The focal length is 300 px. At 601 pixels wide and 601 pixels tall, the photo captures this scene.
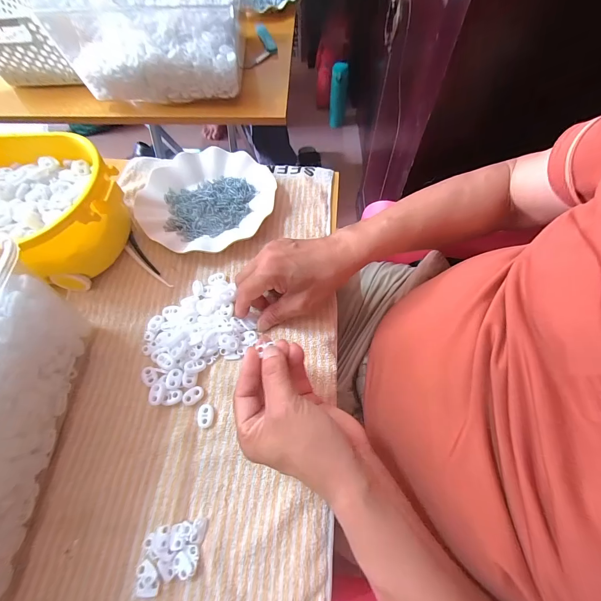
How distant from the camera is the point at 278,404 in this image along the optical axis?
0.223m

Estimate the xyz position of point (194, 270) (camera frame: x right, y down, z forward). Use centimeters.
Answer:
(-13.6, -3.8, 38.4)

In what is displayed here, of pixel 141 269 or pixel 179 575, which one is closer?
pixel 179 575

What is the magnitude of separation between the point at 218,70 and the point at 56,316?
0.451 metres

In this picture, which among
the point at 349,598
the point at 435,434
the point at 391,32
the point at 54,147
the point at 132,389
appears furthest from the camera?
the point at 391,32

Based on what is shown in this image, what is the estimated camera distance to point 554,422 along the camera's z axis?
186 mm

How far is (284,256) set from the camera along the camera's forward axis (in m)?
0.297

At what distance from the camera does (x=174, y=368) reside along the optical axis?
1.051 ft

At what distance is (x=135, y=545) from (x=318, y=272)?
0.295 meters

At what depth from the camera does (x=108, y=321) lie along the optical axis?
35.5 centimetres

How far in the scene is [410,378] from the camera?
267 millimetres

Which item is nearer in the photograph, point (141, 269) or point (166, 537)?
point (166, 537)

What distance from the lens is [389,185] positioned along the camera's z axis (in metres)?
0.569

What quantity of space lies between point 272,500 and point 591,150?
40.9cm

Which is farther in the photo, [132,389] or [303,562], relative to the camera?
[132,389]

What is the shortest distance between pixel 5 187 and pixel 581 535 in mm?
578

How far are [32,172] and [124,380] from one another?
0.879ft

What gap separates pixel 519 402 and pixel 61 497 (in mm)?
397

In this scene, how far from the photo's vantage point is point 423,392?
0.830 feet

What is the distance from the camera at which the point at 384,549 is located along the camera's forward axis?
195 mm

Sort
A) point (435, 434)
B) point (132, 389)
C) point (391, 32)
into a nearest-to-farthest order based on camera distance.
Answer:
point (435, 434)
point (132, 389)
point (391, 32)

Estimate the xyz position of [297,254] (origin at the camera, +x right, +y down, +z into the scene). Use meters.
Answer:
(-0.003, -0.046, 0.302)

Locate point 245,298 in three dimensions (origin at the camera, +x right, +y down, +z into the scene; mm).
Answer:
(-57, -3, 313)
